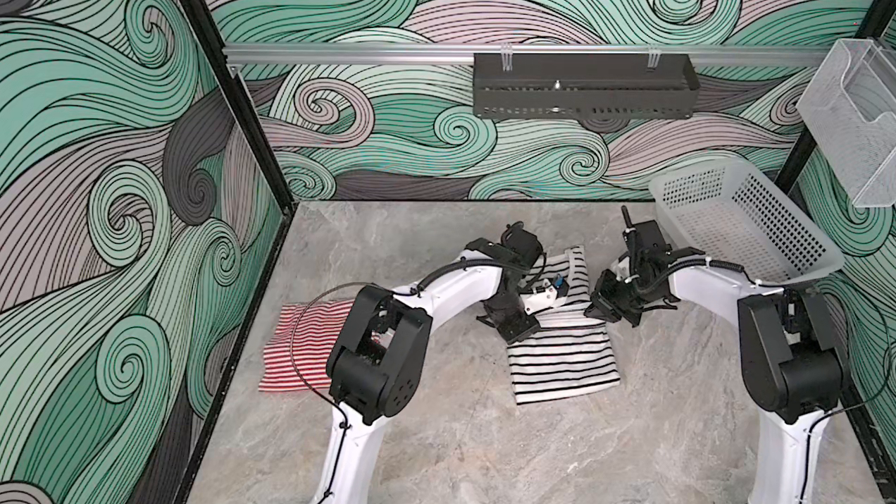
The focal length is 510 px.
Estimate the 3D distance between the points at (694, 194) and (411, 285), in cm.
81.8
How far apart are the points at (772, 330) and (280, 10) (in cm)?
94.5
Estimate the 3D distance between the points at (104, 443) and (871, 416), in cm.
126.0
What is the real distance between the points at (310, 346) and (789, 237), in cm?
99.7
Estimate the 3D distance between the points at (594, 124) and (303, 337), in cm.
73.6
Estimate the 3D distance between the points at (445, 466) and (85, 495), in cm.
49.1
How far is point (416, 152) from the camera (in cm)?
117.4
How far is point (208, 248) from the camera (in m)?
0.966
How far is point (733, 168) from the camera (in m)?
1.179
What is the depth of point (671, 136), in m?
1.140
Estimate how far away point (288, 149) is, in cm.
116.4
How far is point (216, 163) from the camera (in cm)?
98.6
